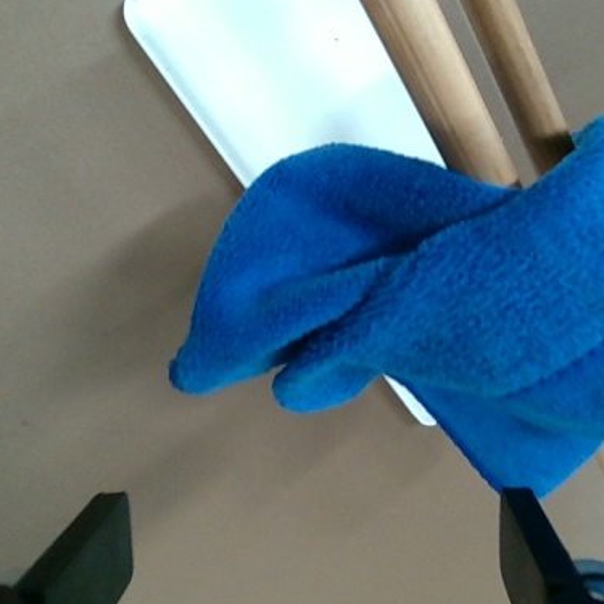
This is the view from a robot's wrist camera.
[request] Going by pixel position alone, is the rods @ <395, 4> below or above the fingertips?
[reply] above
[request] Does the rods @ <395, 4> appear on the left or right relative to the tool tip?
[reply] right
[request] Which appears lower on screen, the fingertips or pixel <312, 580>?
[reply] pixel <312, 580>
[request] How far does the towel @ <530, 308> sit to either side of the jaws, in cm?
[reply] 4.8cm right
